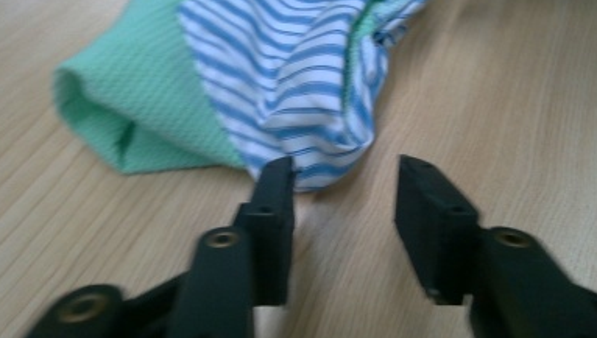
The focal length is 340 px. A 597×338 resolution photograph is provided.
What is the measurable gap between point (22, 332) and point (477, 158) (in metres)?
0.183

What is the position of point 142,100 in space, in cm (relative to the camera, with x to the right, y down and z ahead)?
(-5.8, -2.6, 12.7)

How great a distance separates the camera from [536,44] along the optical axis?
0.165 m

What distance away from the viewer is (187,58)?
5.34 inches

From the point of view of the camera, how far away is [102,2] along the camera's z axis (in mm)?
187

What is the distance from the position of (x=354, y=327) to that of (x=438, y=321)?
0.096 ft

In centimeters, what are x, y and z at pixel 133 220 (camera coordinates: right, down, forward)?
(-6.5, 2.0, 13.4)

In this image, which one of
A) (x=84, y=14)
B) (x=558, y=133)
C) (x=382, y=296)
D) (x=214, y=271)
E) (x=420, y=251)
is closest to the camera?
(x=214, y=271)

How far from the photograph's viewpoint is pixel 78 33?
17.8 centimetres

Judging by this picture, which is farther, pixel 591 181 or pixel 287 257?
pixel 591 181

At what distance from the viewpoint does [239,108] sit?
12.7 centimetres

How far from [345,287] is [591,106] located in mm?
140

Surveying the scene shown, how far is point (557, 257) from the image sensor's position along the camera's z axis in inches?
4.80

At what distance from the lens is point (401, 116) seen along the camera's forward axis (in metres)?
0.150

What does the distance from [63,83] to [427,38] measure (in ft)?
0.537

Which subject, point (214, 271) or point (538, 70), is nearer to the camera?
point (214, 271)

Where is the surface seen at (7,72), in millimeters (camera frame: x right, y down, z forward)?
(-143, -47, 168)

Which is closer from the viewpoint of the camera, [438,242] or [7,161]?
[438,242]

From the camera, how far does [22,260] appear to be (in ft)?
0.423

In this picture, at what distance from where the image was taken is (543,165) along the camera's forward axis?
138mm

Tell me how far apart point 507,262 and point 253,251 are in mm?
50

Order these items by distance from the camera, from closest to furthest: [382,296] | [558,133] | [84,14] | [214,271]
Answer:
[214,271]
[382,296]
[558,133]
[84,14]

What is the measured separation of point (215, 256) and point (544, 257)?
0.062m
